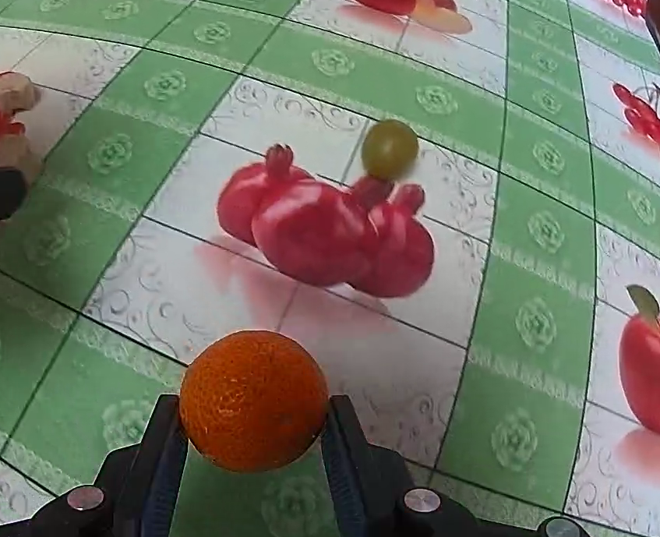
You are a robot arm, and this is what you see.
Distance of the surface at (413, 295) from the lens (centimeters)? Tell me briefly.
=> The surface at (413, 295) has a depth from the camera of 17.9 centimeters.
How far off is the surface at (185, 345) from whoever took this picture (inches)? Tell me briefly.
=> From the viewpoint of this photo, the surface at (185, 345) is 6.1 inches away.
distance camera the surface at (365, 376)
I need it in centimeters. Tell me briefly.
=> The camera sees the surface at (365, 376) at a depth of 16.1 centimeters.
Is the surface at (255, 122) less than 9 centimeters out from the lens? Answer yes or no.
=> No
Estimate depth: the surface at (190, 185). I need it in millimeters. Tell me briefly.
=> The z-distance from the camera to the surface at (190, 185) is 187 millimeters.
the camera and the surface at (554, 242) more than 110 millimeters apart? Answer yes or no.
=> Yes
